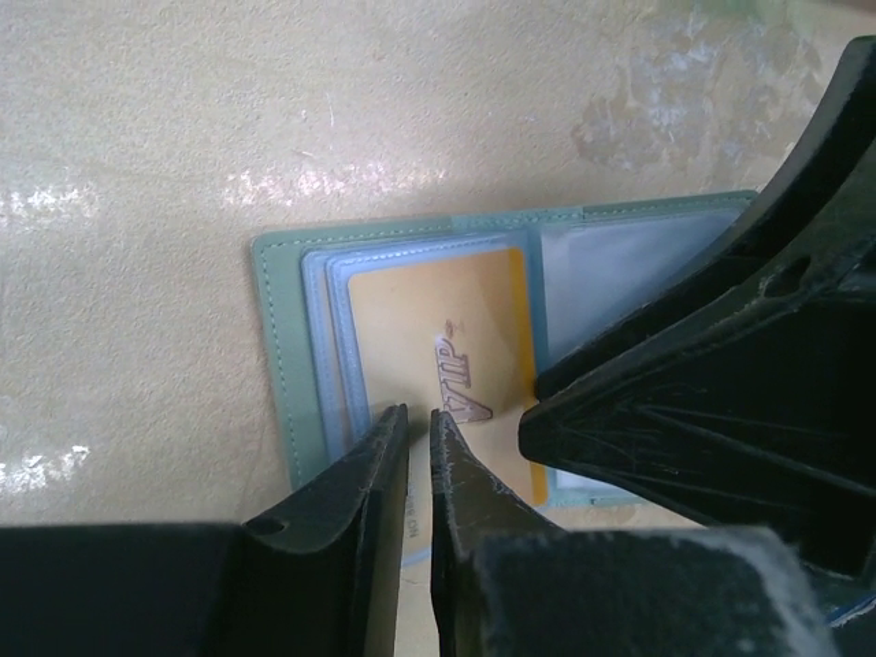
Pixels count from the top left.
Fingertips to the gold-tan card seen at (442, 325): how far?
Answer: 0.029 m from the fingertips.
